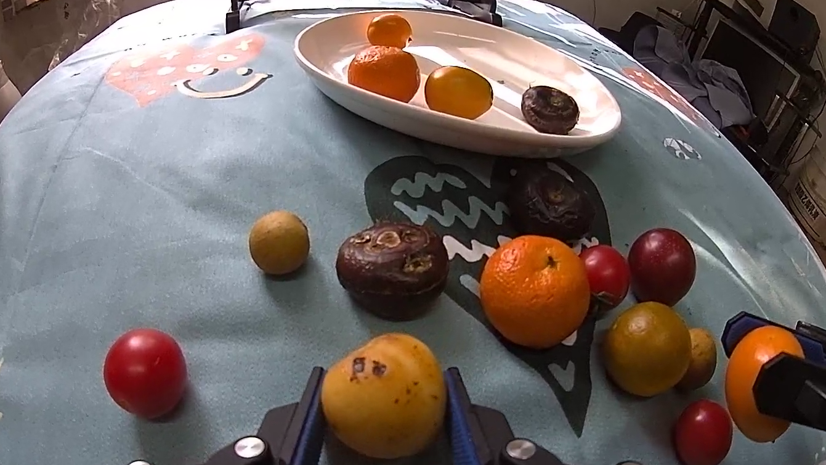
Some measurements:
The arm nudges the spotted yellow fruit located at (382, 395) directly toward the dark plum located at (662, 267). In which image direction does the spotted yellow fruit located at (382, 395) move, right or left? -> Right.
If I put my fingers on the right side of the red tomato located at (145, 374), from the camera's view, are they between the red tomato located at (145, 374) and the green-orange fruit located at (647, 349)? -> Yes.
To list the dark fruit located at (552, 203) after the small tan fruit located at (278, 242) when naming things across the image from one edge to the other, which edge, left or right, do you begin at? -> Left.
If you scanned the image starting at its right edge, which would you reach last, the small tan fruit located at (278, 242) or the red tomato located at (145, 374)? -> The red tomato.
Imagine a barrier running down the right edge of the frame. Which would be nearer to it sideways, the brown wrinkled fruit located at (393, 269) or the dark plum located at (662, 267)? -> The dark plum.
